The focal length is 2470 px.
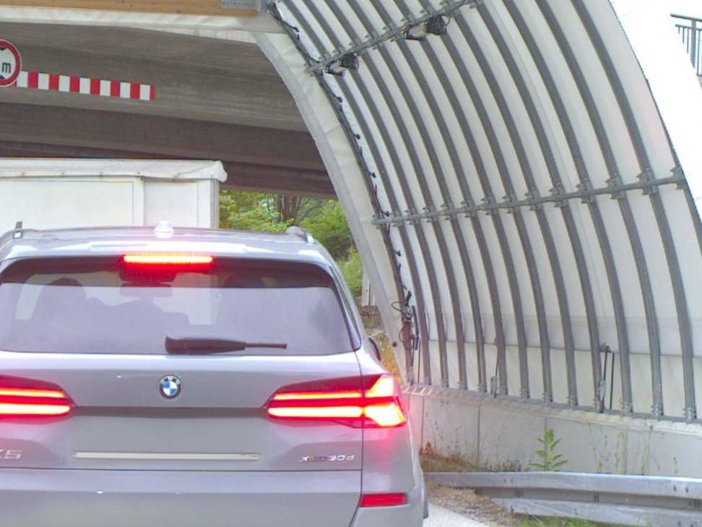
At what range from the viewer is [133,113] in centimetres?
4694

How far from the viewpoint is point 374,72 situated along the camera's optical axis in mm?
25291

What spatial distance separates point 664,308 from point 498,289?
4.66 m

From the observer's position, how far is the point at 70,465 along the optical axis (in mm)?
8501

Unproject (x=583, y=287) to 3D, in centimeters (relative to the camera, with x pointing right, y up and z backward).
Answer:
(199, -20, -2122)

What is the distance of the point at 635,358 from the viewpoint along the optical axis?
67.2 feet

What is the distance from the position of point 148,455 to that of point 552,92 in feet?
40.1

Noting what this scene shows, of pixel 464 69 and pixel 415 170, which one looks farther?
pixel 415 170

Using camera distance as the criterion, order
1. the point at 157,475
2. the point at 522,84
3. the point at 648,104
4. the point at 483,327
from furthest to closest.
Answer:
1. the point at 483,327
2. the point at 522,84
3. the point at 648,104
4. the point at 157,475

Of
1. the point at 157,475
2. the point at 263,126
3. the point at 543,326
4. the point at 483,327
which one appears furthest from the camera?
the point at 263,126

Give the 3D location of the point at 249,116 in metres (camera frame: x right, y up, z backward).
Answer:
(-1.76, 2.53, -43.04)

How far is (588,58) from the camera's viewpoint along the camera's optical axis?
62.7 ft

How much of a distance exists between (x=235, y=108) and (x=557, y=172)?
21348 millimetres

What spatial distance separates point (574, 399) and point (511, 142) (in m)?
2.36

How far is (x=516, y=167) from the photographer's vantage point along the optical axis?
22.3 metres

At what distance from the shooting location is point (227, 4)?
26.3 meters

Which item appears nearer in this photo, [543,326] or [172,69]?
[543,326]

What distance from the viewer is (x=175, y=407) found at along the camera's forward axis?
8.58m

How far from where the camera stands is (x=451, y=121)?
935 inches

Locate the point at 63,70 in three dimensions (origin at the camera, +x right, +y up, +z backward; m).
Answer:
(-4.61, 3.07, -39.71)

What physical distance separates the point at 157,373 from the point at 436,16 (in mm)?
14147

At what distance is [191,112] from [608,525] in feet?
87.4
